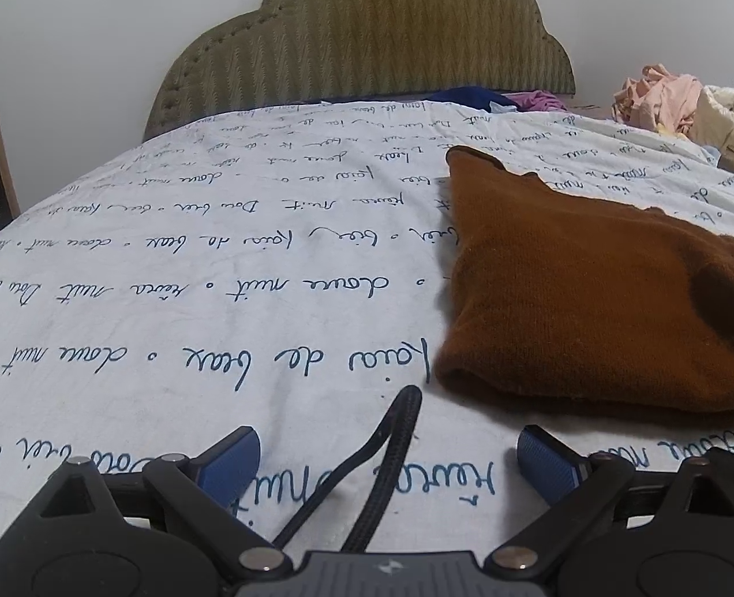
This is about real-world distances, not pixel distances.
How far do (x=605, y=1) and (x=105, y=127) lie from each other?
2398mm

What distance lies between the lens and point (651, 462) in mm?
133

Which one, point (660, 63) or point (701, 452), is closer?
point (701, 452)

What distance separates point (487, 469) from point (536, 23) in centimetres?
223.8

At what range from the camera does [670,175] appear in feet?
1.455

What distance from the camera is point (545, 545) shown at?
0.059 m

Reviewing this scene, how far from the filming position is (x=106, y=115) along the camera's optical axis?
0.968 m

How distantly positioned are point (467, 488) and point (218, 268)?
8.26 inches

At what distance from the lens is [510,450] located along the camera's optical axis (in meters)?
0.147

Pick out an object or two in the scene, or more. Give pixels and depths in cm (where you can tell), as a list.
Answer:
- black cord (393, 463)
- padded olive headboard (360, 43): 127.8 cm
- brown knit garment (584, 290): 18.1 cm

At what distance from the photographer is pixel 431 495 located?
13.2 centimetres

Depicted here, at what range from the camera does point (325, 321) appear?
0.721 ft

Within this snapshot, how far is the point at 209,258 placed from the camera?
0.284 meters

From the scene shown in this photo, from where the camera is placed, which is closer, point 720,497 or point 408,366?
point 720,497

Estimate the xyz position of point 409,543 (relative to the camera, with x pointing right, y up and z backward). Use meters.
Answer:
(0.013, -0.075, -0.117)

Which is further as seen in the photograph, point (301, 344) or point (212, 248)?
point (212, 248)

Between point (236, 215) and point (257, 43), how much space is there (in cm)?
104.1

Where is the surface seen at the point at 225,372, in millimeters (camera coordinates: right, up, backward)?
(-65, -33, -189)
